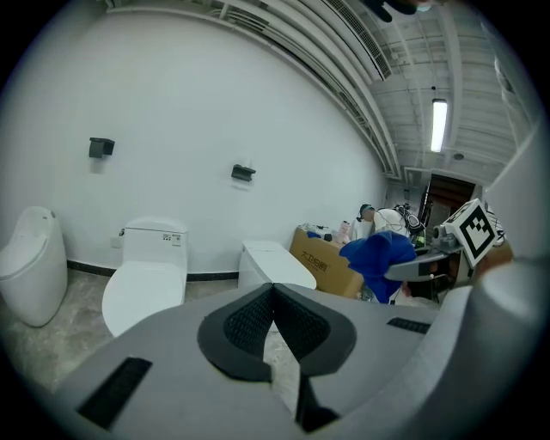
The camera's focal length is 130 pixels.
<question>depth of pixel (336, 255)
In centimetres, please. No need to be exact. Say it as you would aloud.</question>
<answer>One hundred nine centimetres</answer>
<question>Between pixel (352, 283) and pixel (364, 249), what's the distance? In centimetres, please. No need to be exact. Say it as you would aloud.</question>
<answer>One hundred twelve centimetres</answer>
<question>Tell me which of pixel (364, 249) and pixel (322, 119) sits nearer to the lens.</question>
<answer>Pixel (364, 249)</answer>
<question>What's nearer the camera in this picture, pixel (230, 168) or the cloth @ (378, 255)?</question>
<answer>The cloth @ (378, 255)</answer>
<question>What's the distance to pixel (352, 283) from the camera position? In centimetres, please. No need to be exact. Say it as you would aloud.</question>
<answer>One hundred centimetres</answer>
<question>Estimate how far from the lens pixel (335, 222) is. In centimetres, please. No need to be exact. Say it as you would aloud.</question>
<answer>Two hundred two centimetres</answer>
